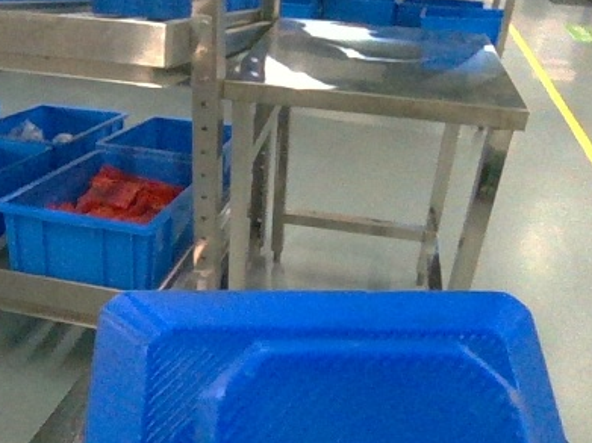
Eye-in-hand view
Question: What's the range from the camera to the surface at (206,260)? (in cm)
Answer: ~131 centimetres.

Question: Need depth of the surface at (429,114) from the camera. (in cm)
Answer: ~112 centimetres.

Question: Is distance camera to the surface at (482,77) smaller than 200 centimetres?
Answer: Yes.

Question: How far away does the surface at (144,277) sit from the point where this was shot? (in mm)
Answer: ~1216 millimetres.

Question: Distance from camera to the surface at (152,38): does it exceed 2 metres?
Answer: No.

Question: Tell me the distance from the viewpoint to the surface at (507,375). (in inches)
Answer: ~3 inches.

